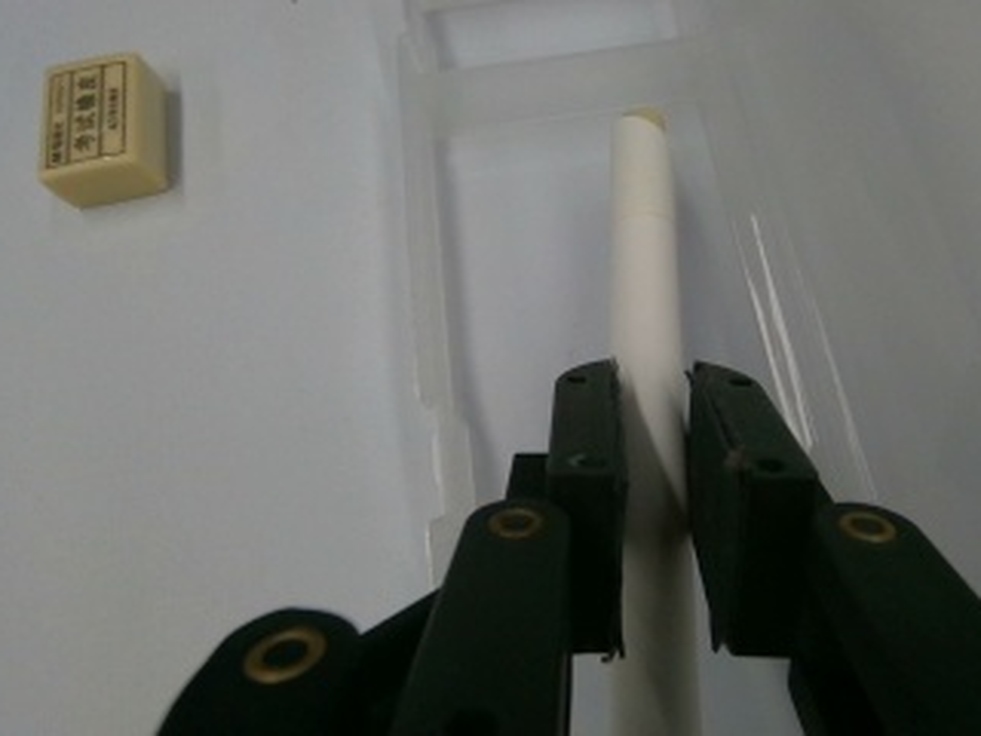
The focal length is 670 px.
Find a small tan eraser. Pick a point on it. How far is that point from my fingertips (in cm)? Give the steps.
Where the fingertips would meet: pixel (637, 406), depth: about 11.2 cm
Small tan eraser: pixel (105, 93), depth: about 15.5 cm
Ahead = object depth - fingertip depth = 15.5 - 11.2 = 4.3 cm
Right of the fingertips: about -12.1 cm
Down from the fingertips: about -7.1 cm
Straight-line distance = sqrt(ahead^2 + right^2 + down^2) = sqrt(4.3^2 + (-12.1)^2 + (-7.1)^2) = 14.7 cm
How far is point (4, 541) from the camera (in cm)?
13.4
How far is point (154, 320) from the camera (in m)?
0.150
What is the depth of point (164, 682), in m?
0.125
